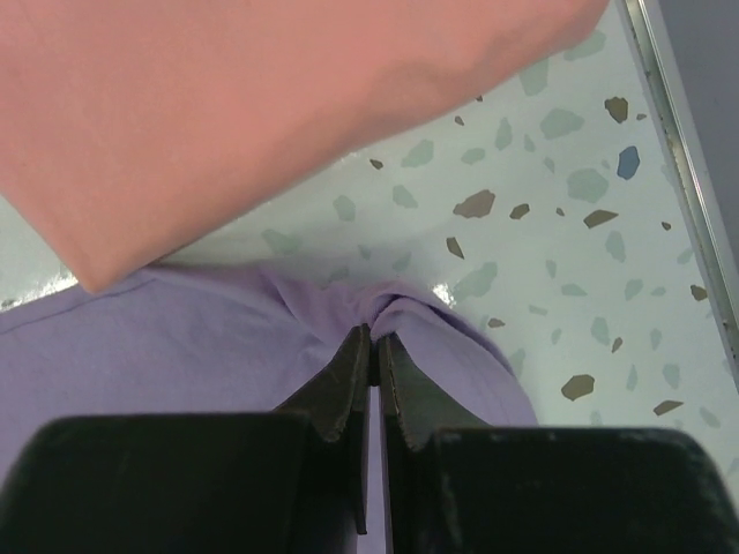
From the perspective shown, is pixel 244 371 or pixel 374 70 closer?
pixel 374 70

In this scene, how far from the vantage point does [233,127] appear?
0.160 m

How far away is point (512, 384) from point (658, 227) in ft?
0.364

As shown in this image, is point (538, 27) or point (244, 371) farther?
point (244, 371)

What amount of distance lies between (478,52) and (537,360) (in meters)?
0.150

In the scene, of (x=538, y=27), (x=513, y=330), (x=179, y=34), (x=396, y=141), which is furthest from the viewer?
(x=513, y=330)

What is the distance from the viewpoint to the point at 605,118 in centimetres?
21.5

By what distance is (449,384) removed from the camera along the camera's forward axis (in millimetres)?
219

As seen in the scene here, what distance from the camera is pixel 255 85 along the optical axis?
15.9 cm

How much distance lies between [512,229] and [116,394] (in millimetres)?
197

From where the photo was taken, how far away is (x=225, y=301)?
0.201 metres

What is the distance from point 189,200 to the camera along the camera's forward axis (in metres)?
0.163

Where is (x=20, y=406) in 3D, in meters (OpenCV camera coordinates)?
(-0.156, 0.053, 0.196)

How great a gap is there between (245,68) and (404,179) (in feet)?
0.265

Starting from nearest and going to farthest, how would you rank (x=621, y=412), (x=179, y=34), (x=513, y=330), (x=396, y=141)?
(x=179, y=34)
(x=396, y=141)
(x=513, y=330)
(x=621, y=412)

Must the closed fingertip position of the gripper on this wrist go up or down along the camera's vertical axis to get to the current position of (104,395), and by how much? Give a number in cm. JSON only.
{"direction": "down", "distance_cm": 3.2}

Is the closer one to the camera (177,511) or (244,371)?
(177,511)

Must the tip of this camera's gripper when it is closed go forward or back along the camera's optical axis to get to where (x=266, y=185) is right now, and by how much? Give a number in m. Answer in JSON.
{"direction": "forward", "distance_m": 0.021}

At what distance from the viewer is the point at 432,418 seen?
76 millimetres

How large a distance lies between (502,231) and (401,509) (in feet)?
0.577

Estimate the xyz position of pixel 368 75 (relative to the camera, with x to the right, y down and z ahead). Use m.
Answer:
(-0.004, -0.076, 0.164)

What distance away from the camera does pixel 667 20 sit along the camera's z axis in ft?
0.746

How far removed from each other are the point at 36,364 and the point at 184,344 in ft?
0.204

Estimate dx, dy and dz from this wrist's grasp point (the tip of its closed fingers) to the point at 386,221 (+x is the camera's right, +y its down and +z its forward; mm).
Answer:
(5, -47, 59)

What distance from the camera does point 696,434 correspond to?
0.862 ft

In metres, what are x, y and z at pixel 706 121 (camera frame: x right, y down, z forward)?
(0.171, -0.085, 0.235)

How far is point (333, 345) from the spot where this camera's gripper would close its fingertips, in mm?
58
